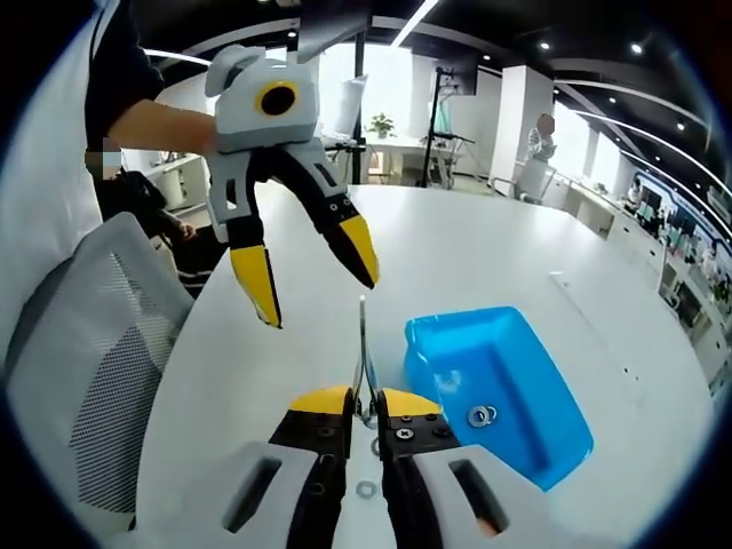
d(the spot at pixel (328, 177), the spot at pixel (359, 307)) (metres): 0.155
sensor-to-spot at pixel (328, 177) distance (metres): 0.166
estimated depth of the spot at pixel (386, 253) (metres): 0.372
